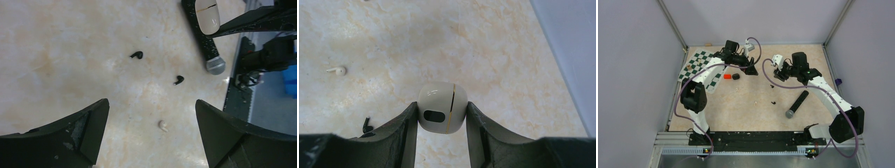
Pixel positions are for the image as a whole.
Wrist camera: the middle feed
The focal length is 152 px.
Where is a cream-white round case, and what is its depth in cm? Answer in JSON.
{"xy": [442, 107], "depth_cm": 12.7}
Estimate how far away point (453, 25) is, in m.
0.36
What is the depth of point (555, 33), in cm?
44.2
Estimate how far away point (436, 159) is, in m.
0.33
